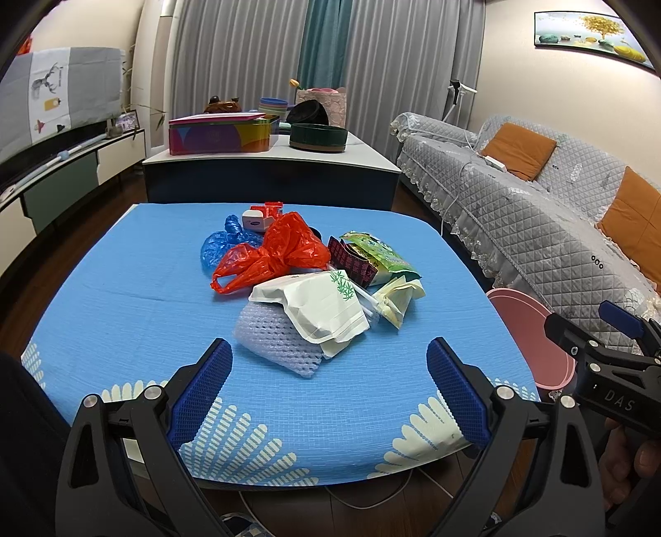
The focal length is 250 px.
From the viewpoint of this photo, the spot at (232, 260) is 289 millimetres away.
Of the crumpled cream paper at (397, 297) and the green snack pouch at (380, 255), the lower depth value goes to the crumpled cream paper.
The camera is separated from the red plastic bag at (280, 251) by 293 millimetres.
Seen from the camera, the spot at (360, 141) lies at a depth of 837 millimetres.
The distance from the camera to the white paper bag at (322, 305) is 245 millimetres.
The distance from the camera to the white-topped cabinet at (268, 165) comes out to 478 millimetres.
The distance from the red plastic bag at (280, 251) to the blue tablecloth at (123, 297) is 227 millimetres.
